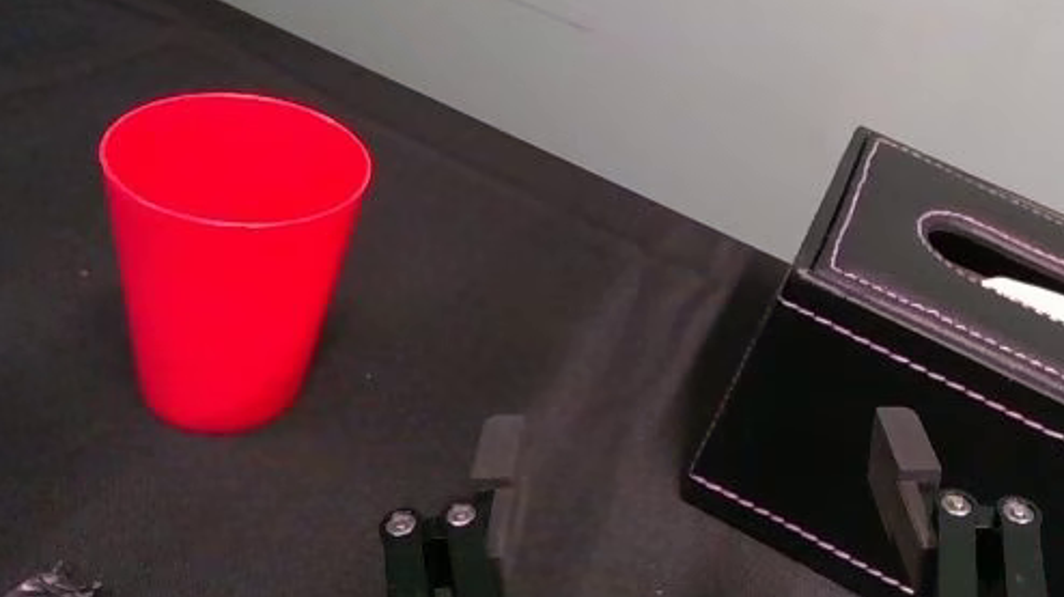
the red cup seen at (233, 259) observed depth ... 201 mm.
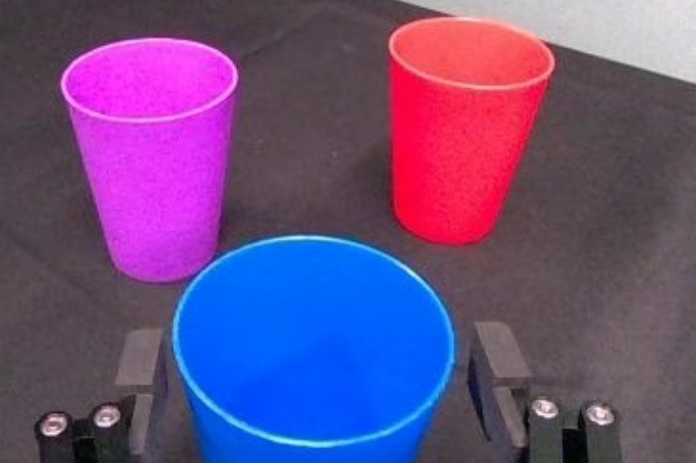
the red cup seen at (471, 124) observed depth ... 280 mm.
